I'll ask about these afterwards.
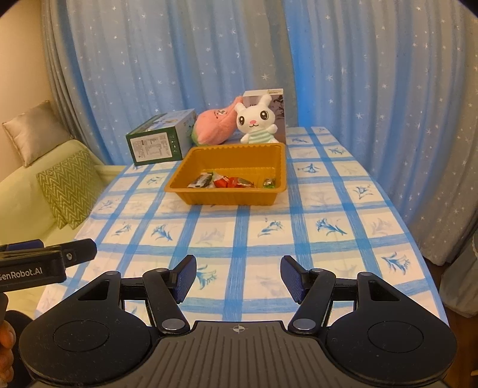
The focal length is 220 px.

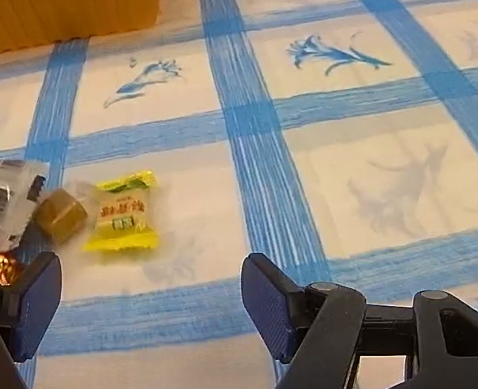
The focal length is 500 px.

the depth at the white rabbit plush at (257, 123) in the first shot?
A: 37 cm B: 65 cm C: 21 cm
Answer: B
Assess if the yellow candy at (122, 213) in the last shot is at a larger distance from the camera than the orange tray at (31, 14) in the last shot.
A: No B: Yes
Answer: A
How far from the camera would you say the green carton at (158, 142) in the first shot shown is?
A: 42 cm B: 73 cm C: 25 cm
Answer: B
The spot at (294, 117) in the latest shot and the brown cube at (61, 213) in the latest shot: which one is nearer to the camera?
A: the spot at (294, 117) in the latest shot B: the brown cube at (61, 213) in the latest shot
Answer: B
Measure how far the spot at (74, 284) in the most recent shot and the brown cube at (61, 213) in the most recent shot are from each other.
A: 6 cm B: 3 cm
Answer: B
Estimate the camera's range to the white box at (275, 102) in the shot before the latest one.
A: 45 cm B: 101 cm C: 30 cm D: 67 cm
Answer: D
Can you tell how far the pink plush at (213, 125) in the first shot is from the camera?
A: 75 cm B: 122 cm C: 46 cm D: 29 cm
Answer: A
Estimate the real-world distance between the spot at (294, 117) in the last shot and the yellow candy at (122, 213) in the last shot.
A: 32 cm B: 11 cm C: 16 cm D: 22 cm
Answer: B
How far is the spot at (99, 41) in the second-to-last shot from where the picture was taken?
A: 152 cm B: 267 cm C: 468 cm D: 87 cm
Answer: D
